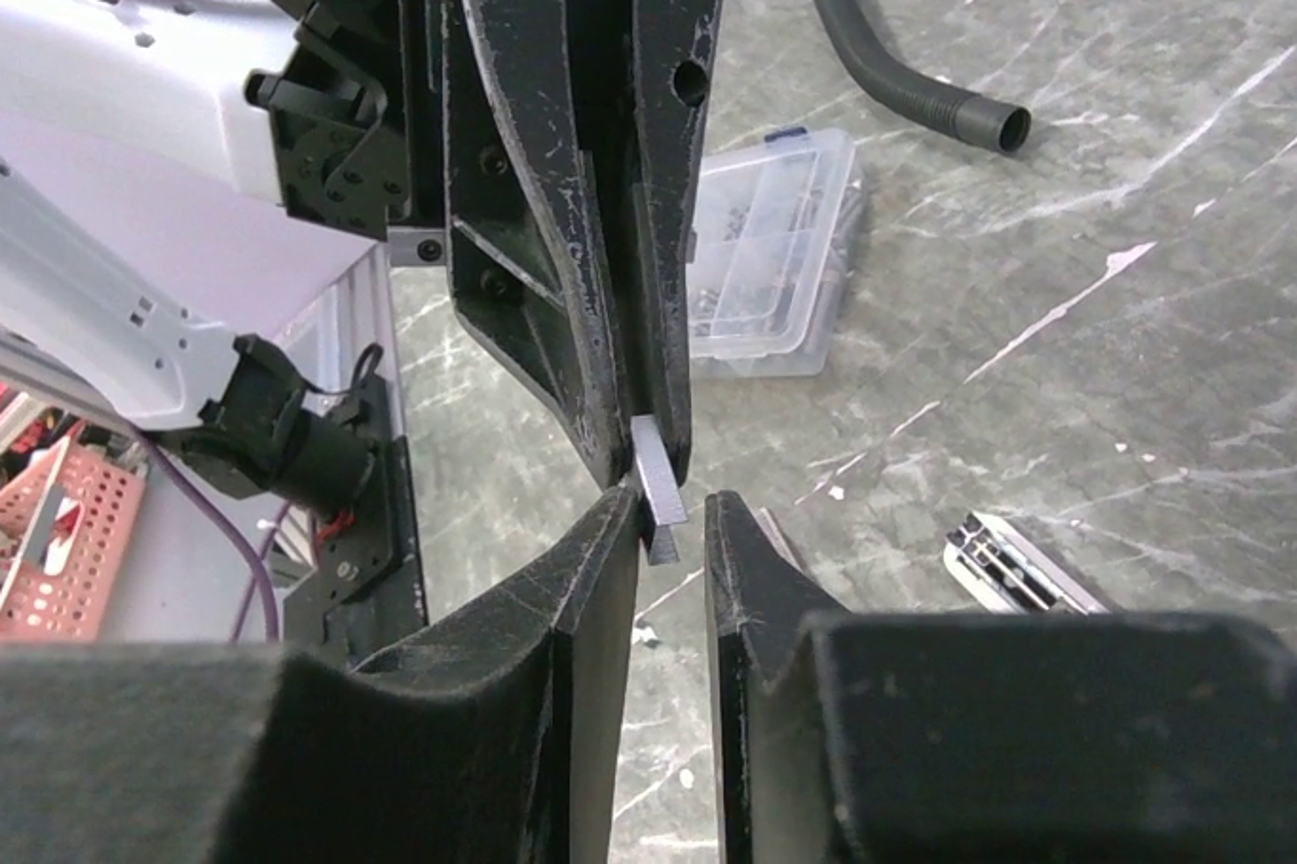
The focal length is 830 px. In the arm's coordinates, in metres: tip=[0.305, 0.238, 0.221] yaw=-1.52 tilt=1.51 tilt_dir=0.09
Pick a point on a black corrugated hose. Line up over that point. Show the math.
Black corrugated hose: pixel (982, 122)
Spot straight below the gripper: (672, 507)
Error right in the image ~ 0.058 m
Error up in the image ~ 0.287 m
Image right, in the arm's axes = (cos(yaw), sin(yaw)) = (cos(-1.52), sin(-1.52)) = (0.051, -0.999)
Image up, in the arm's axes = (-sin(yaw), cos(yaw)) = (0.999, 0.051)
Move = error right * image right + error up * image up = 0.058 * (0.051, -0.999) + 0.287 * (0.999, 0.051) = (0.290, -0.043) m
Target = tip + move = (0.305, 0.238) + (0.290, -0.043) = (0.595, 0.195) m
Length of the move = sqrt(0.290**2 + (-0.043)**2) = 0.293 m
Already lined up (within 0.02 m)? 0.293 >= 0.02, so no
